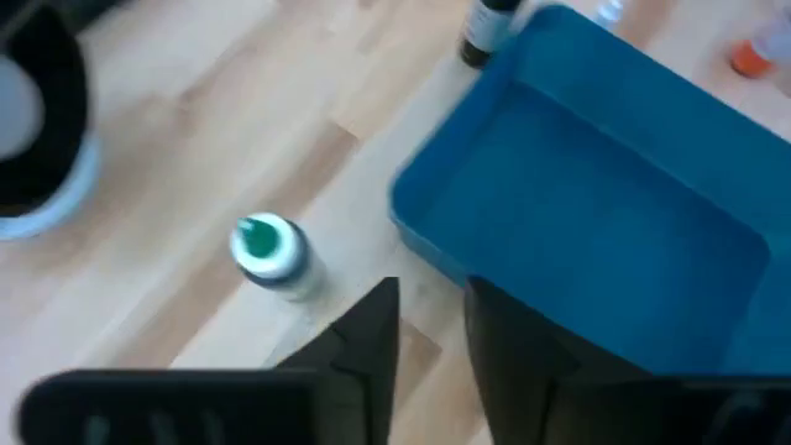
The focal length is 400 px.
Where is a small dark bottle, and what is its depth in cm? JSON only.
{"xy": [476, 36], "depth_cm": 29.2}
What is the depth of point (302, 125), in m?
0.30
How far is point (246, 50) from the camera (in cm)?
31.2
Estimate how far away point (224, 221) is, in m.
0.27
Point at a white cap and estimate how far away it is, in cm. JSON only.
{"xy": [267, 249], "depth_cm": 17.1}
